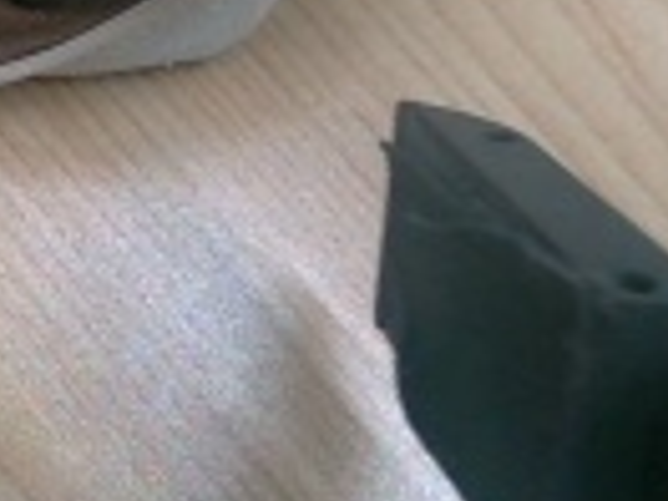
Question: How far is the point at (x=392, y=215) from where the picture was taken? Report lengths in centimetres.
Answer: 10.2 cm

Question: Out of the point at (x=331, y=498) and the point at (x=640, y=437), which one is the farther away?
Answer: the point at (x=331, y=498)

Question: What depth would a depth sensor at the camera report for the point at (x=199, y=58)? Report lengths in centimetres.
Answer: 14.0 cm

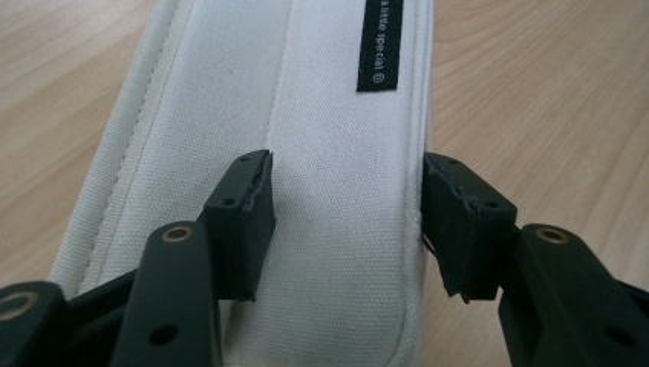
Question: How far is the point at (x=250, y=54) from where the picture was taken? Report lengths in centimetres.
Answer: 14.5 cm

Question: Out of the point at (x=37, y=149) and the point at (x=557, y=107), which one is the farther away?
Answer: the point at (x=557, y=107)

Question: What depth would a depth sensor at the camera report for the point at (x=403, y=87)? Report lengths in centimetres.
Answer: 12.0 cm

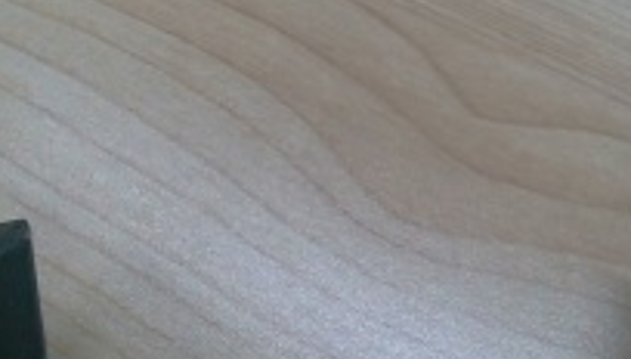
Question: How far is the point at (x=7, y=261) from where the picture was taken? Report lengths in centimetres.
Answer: 7.5 cm

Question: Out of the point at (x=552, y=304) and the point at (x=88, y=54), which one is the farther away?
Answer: the point at (x=88, y=54)

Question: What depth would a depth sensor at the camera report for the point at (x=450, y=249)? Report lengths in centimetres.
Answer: 10.6 cm

